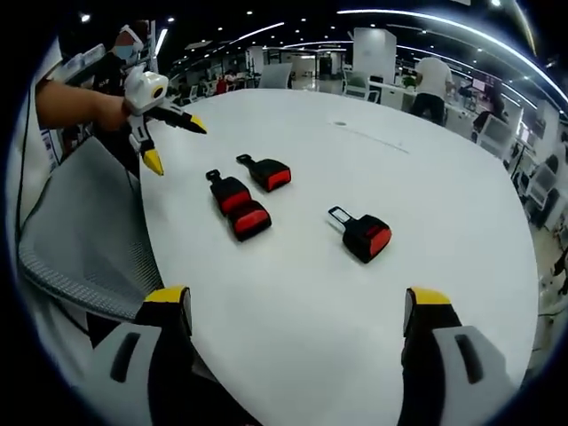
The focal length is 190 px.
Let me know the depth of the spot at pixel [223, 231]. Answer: 25.7 cm
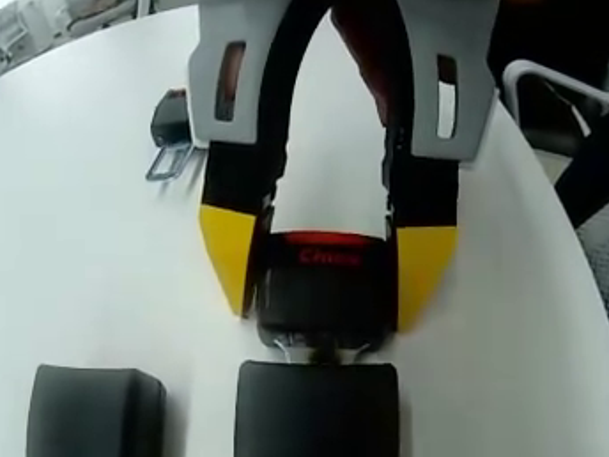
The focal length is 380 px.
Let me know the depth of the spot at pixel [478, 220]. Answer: 18.3 cm
